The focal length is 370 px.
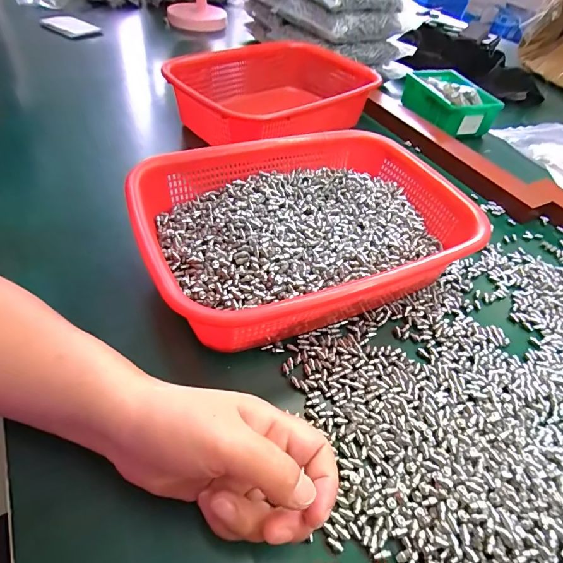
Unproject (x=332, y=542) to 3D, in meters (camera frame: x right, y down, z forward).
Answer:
(0.029, 0.150, 0.211)

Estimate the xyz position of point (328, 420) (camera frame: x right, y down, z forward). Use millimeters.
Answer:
(33, 98, 259)

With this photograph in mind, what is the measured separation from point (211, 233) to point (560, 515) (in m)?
0.311

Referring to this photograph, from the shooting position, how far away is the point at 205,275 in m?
0.300

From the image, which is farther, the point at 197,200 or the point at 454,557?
the point at 197,200

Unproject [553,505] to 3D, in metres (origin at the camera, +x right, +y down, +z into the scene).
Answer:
(0.165, 0.136, 0.223)

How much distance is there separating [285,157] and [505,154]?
1.237 feet

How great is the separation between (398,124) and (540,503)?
0.522 meters

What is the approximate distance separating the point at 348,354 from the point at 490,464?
117mm

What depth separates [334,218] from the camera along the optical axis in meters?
0.359

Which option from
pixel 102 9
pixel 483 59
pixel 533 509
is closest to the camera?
pixel 533 509

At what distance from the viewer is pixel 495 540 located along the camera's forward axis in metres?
0.208

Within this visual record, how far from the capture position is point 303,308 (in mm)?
239

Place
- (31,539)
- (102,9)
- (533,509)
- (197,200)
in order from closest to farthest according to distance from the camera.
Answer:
(31,539)
(533,509)
(197,200)
(102,9)

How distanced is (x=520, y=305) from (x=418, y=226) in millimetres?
121

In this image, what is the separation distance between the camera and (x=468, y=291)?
0.362 meters

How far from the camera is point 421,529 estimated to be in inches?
8.43

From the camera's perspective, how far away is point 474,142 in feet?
2.035

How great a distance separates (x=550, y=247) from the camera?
42.1 cm

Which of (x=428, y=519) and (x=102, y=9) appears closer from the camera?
(x=428, y=519)

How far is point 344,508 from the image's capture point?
223 millimetres

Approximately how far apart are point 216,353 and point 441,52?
0.845m

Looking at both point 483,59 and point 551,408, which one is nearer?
point 551,408
